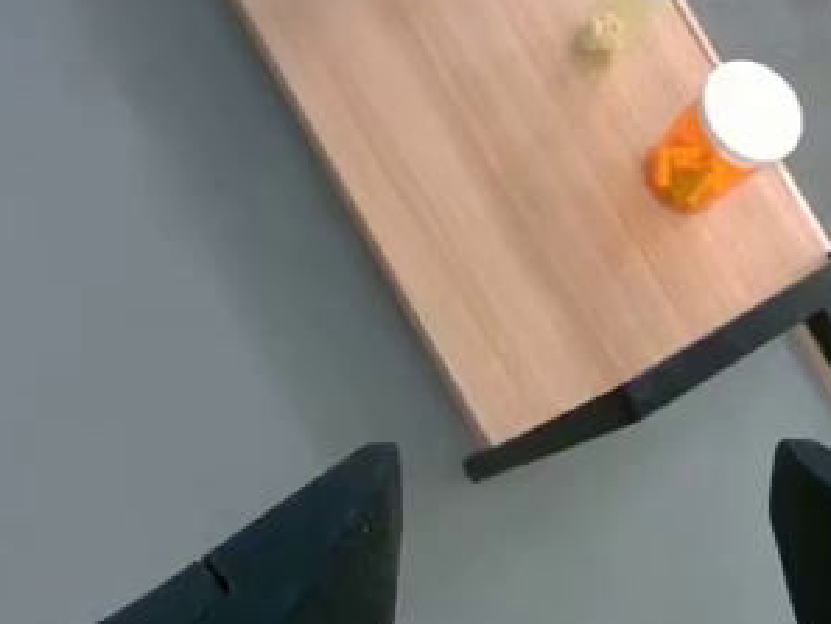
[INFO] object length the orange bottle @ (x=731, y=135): 7.3 centimeters
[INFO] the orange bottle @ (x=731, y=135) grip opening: 3.6 centimeters
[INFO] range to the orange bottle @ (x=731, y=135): 36.1 centimeters
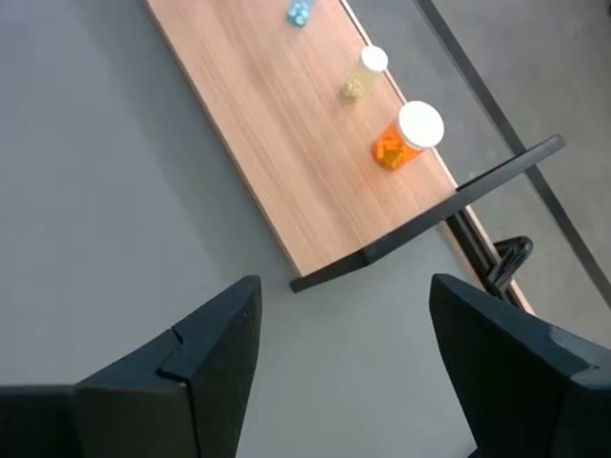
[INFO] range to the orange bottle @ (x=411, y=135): 36.1 centimeters
